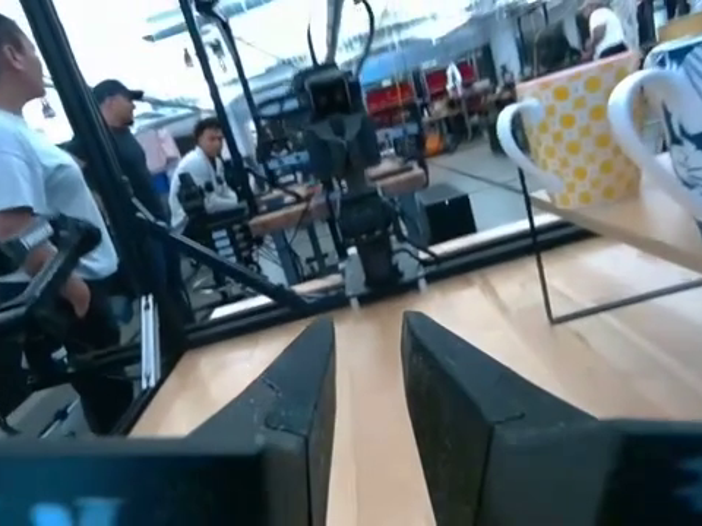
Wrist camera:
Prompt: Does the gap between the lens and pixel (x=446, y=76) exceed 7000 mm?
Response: No.

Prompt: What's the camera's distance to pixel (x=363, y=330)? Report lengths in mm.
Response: It's 651 mm away.

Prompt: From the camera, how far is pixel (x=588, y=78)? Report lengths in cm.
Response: Close to 38.0 cm.

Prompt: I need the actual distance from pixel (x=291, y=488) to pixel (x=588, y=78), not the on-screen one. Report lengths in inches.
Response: Straight line: 16.3 in.

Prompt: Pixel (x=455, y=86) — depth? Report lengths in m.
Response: Roughly 4.224 m from the viewpoint.

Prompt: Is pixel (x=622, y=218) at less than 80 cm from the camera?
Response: Yes.

